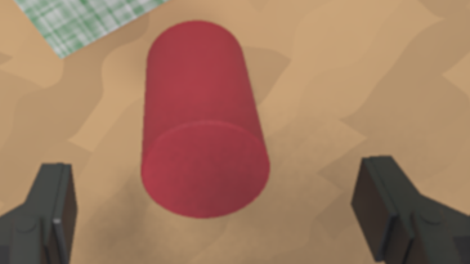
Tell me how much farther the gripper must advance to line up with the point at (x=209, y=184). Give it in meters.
0.014m.
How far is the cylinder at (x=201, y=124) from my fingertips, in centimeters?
1.8cm.
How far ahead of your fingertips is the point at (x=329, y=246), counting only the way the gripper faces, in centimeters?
8.1cm.
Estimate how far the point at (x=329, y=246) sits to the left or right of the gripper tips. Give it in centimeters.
Right 7.4cm.
